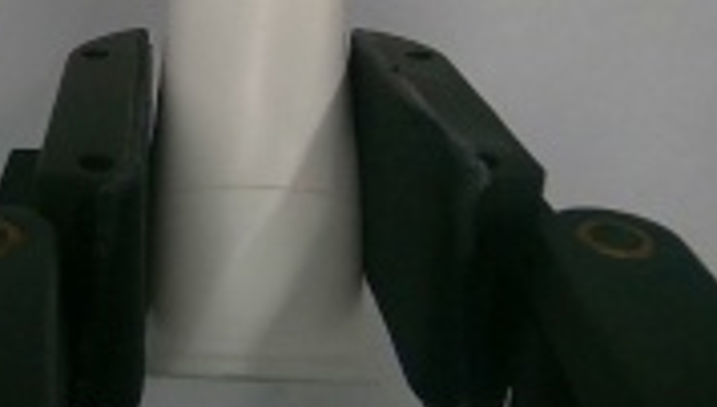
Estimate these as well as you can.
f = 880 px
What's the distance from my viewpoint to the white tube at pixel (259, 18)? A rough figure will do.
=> 8 centimetres
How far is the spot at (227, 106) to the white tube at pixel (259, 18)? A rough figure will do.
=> 1 centimetre
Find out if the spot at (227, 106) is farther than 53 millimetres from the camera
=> Yes
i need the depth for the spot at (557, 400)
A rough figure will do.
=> 7 centimetres
